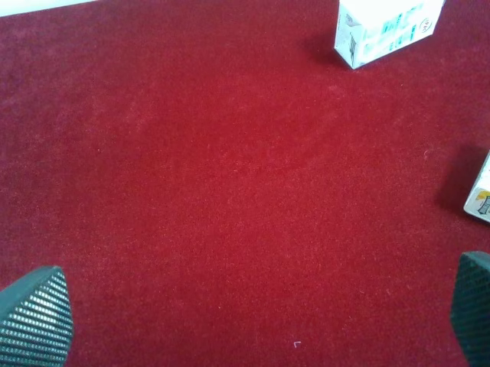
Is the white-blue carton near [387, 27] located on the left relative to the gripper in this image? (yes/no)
no
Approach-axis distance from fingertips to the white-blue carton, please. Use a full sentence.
The white-blue carton lies ahead of the gripper tips, along the gripper axis, by 0.409 m.
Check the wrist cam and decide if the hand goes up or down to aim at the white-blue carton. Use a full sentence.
For the fingers to point right at the white-blue carton, the wrist-cam view says move up.
